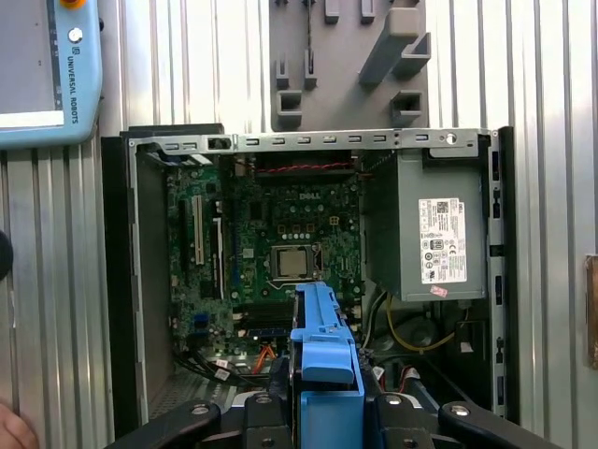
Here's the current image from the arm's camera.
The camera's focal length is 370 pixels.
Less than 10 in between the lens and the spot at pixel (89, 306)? no
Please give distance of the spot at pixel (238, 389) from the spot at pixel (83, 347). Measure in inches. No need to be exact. About 9 in, straight-line.
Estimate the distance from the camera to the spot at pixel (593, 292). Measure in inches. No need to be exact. The depth is 20 in.
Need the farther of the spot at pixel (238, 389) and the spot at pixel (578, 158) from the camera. The spot at pixel (578, 158), by depth.
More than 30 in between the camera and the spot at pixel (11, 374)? no
